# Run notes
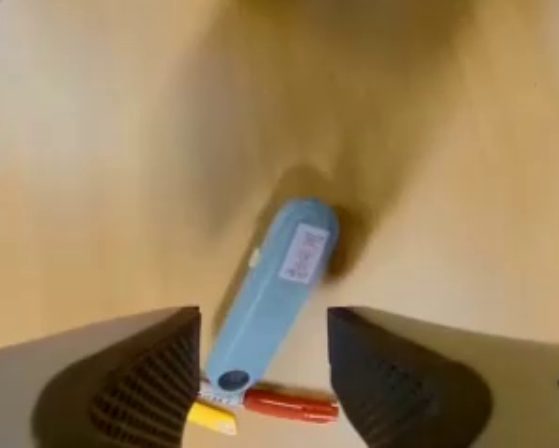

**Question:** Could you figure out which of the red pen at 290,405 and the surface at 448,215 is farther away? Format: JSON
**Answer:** {"estimate": "red pen at 290,405"}

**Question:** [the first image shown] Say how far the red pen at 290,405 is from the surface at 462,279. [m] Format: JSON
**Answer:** {"estimate_m": 0.110}

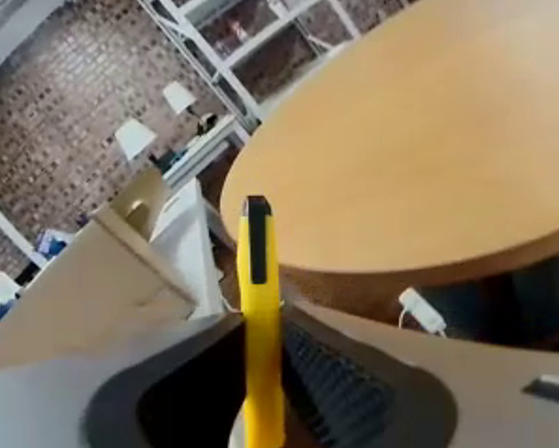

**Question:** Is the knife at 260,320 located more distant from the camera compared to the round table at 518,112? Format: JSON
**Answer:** {"estimate": false}

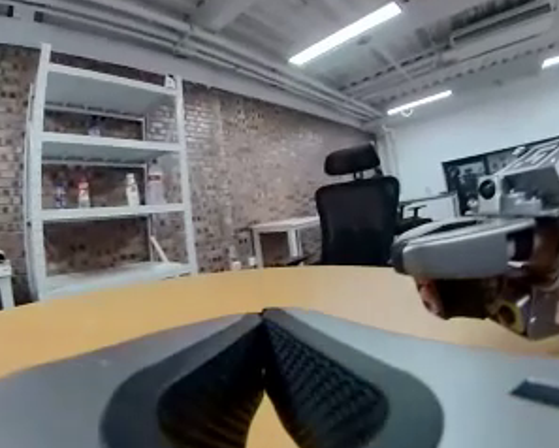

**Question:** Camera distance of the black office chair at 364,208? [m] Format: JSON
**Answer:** {"estimate_m": 1.547}

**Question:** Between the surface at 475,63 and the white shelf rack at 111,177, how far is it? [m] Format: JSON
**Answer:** {"estimate_m": 5.103}

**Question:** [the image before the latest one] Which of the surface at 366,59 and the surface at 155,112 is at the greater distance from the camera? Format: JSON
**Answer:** {"estimate": "surface at 155,112"}

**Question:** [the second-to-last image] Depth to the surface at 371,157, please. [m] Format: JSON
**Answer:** {"estimate_m": 0.328}

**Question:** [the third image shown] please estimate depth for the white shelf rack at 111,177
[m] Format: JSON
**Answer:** {"estimate_m": 2.003}

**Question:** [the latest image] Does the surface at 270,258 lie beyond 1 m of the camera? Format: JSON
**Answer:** {"estimate": true}

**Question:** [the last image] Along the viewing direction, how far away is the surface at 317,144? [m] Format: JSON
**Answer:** {"estimate_m": 4.323}

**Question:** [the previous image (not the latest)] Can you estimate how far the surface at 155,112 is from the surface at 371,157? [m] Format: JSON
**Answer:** {"estimate_m": 2.125}

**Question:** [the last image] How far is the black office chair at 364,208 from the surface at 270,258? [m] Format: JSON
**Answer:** {"estimate_m": 1.999}

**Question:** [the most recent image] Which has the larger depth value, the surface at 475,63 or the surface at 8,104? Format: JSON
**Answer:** {"estimate": "surface at 475,63"}

